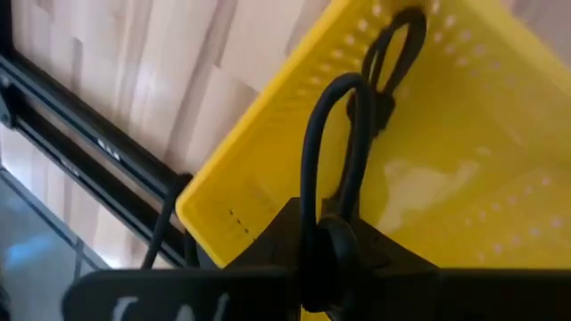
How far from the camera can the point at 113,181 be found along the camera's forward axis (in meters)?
0.269

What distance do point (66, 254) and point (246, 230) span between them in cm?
251.5

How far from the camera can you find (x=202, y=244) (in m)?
0.149

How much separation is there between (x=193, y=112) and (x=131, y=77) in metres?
0.068

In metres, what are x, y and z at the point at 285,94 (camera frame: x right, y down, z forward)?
(-0.001, -0.028, 0.116)

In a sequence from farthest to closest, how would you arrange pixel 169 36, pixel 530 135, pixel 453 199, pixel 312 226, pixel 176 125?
1. pixel 176 125
2. pixel 169 36
3. pixel 453 199
4. pixel 530 135
5. pixel 312 226

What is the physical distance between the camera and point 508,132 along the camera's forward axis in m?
0.135

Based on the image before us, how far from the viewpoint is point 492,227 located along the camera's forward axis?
0.151m

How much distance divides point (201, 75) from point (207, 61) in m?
0.012

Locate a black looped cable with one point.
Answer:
(343, 152)

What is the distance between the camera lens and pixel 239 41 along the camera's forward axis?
189 millimetres

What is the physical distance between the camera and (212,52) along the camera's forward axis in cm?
19.9

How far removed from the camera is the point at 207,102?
213 mm

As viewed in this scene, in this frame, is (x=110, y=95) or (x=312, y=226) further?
(x=110, y=95)

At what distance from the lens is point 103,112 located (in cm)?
26.6

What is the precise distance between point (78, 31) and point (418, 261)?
313 millimetres

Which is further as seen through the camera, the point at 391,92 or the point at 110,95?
the point at 110,95

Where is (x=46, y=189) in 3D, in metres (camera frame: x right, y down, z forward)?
(-0.284, 0.031, 0.337)
